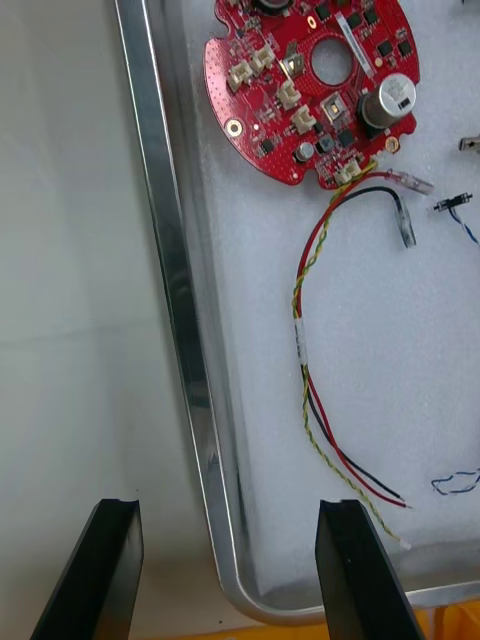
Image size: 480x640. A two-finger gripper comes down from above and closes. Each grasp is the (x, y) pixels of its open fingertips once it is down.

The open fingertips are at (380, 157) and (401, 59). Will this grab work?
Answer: Yes

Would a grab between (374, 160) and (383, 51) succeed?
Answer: Yes

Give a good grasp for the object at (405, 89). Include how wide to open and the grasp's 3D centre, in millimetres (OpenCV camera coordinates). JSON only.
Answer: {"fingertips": [[358, 64], [403, 148]], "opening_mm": 38, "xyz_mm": [62, -88, 161]}

